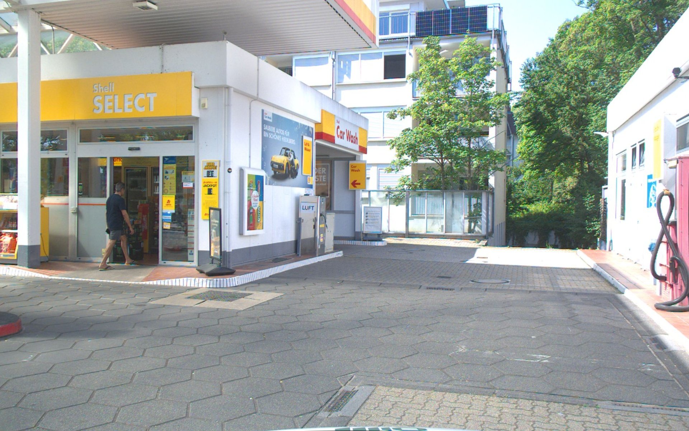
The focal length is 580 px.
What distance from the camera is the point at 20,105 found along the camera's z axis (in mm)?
11368

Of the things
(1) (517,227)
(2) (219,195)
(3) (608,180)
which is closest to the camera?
(2) (219,195)

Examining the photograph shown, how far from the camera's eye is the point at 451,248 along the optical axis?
19818 millimetres

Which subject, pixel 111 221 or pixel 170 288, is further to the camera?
pixel 111 221

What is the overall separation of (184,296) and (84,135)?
608 cm

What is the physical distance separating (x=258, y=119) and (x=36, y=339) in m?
7.41

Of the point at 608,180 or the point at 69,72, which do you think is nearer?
the point at 69,72

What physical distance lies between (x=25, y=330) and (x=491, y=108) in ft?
67.8

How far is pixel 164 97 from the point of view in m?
11.2

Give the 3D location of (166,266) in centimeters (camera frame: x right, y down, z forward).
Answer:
(-366, 104, 1157)

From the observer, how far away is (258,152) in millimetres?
12765

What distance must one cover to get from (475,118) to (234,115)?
47.1 ft

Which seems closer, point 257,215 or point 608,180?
point 257,215

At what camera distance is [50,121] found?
39.7ft

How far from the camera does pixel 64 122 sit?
1221 cm

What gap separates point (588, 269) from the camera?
45.3ft

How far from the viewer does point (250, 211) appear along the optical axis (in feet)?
39.9

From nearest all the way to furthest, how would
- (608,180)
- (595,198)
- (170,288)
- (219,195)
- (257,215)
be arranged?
(170,288), (219,195), (257,215), (608,180), (595,198)

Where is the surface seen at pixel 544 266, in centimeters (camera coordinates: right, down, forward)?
(487, 129, 1452)

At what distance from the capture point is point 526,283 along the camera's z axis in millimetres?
11048

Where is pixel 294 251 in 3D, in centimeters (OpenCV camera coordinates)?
(-142, 97, 1482)

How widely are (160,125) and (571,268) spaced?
9.88 m

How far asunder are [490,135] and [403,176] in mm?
4807
